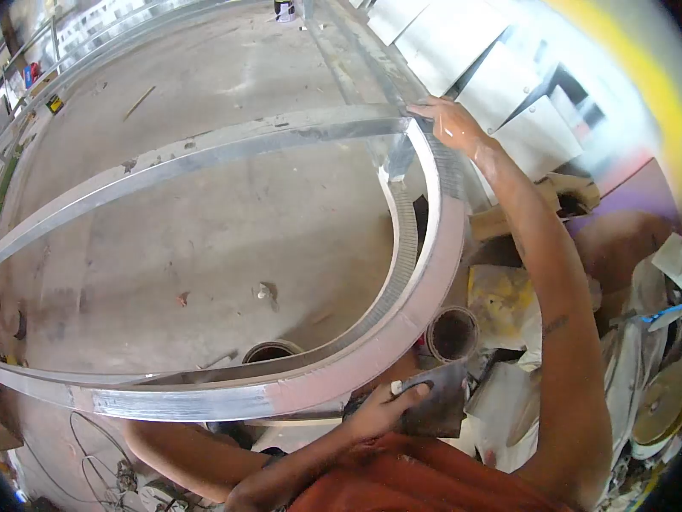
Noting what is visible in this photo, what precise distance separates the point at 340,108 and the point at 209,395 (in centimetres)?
51.8

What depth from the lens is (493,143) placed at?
335 mm

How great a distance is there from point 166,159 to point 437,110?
1.565ft

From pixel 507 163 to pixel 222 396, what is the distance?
51.0 centimetres

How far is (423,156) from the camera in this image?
1.472 ft

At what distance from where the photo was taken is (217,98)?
3.431 feet

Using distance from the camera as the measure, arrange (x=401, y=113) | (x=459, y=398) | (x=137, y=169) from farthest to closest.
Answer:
(x=401, y=113) → (x=137, y=169) → (x=459, y=398)

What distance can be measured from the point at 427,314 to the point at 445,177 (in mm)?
229

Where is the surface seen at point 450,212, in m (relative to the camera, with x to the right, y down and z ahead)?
(0.172, -0.066, 0.382)

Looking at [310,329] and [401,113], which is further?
[310,329]

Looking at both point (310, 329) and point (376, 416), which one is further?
point (310, 329)

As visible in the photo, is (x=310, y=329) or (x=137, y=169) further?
(x=310, y=329)

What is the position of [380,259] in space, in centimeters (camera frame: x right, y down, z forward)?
(13.6, 1.1, 90.9)

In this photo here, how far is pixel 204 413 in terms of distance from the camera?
266 mm

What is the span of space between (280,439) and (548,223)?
90.2 cm

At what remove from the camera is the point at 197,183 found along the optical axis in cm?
87.1

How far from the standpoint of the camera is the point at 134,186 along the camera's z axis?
1.218ft

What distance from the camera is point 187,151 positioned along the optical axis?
37.6 centimetres

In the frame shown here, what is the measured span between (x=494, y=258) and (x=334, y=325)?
630 mm

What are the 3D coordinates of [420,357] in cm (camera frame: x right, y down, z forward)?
(22.8, 29.0, 68.2)

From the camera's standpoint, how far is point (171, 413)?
0.258 meters

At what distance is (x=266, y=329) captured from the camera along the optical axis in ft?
2.572

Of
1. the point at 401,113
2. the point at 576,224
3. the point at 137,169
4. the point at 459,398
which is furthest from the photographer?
the point at 576,224
